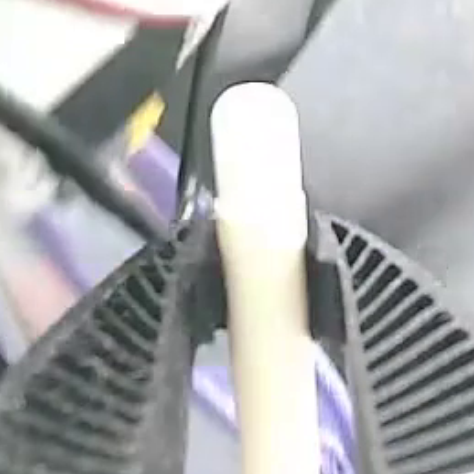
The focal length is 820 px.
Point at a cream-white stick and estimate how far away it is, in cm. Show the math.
Location: (266, 317)
Edge pixels: (229, 330), (308, 326)
Span in pixels = √((308 - 229)² + (330 - 326)²) = 79 px
Actual span ≈ 1.2 cm
Depth = focal length × actual span / span in pixels = 820 × 1.2 / 79 = 12.5 cm
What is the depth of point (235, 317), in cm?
12.9
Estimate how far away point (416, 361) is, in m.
0.100
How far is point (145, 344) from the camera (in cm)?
10.1
